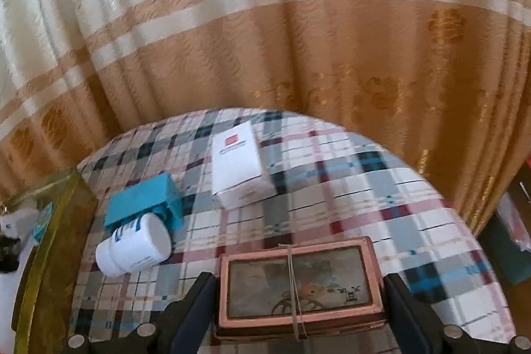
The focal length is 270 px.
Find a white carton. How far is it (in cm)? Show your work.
Pixel: (239, 167)
Edges: (211, 175), (260, 158)
Size in the image = √((260 − 211)² + (175 − 158)²) = 52 px
Actual size ≈ 4.1 cm
Depth = focal length × actual size / size in the image = 270 × 4.1 / 52 = 21.3 cm
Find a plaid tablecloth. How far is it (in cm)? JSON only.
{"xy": [338, 220], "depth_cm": 17.7}
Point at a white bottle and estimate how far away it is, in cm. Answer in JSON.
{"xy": [136, 245], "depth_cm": 15.5}
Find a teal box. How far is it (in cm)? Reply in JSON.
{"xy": [144, 202], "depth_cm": 18.1}
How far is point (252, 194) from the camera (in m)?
0.196
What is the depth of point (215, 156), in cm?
21.3
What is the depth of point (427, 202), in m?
0.170
